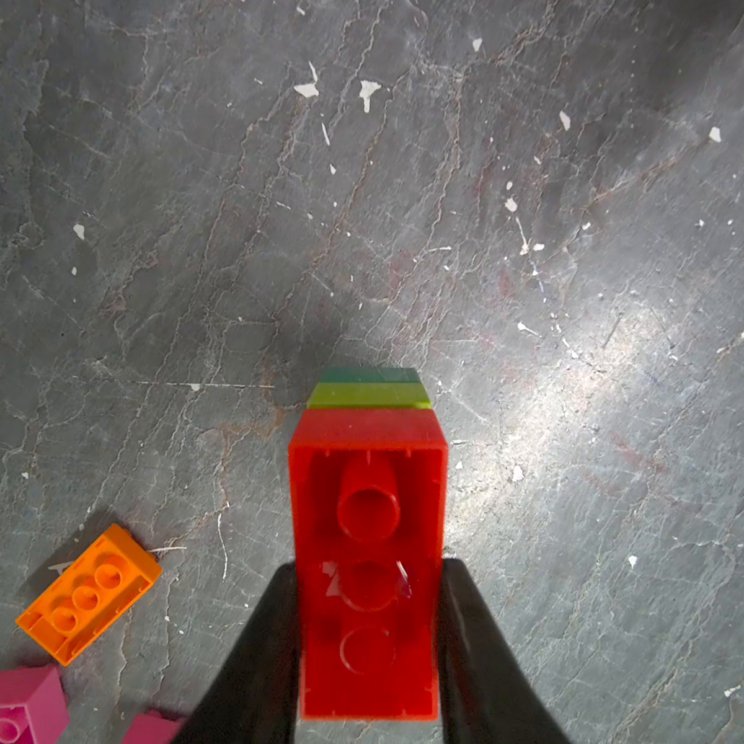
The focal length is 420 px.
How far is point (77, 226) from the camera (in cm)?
17.5
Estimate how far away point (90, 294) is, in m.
0.180
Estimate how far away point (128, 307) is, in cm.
18.1
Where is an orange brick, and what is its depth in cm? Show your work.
Pixel: (112, 571)
Endpoints: (41, 645), (140, 546)
Size in pixels = sqrt((140 - 41)**2 + (645 - 546)**2) = 140 px
True size ~ 6.8 cm
Distance = focal length * true size / size in pixels = 420 * 6.8 / 140 = 20.4 cm
